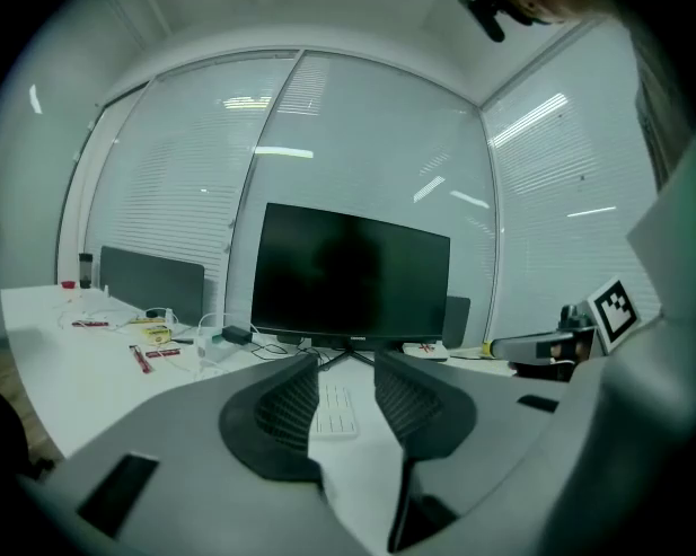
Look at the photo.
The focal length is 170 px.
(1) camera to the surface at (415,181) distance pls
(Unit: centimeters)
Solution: 67.1
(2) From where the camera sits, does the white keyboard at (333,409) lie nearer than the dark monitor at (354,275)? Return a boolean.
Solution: true
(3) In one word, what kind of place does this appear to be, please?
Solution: Office
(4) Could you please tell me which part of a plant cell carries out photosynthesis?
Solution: The chloroplast
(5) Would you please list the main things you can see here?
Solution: Monitor, keyboard, desk, cables, blinds, black-and-white marker, gripper
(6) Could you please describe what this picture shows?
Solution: A fisheye view past a gripper's dark ridged fingers shows a white desk with a black monitor, a white keyboard and scattered small items, in front of glass panels with blinds.
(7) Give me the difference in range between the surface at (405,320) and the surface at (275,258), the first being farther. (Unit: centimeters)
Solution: 8.2
